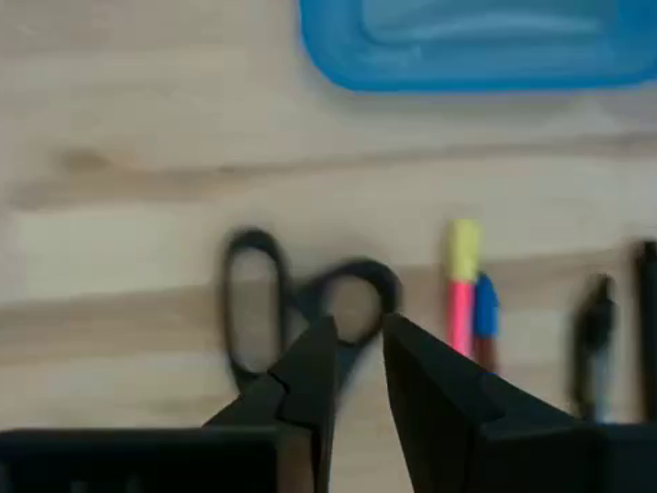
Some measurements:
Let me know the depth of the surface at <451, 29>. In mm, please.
166
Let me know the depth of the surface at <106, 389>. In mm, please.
172
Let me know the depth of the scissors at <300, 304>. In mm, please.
170
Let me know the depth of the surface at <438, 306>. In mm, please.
176
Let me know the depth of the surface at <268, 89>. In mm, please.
166
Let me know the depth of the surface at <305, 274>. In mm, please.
173
